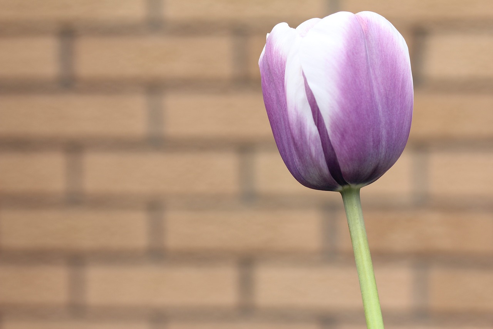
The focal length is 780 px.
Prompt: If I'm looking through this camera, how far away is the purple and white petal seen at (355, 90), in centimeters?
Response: 27.9

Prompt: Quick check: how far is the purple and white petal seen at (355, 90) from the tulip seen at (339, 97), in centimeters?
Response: 0.6

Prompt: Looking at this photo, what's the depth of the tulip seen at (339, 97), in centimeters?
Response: 27.9

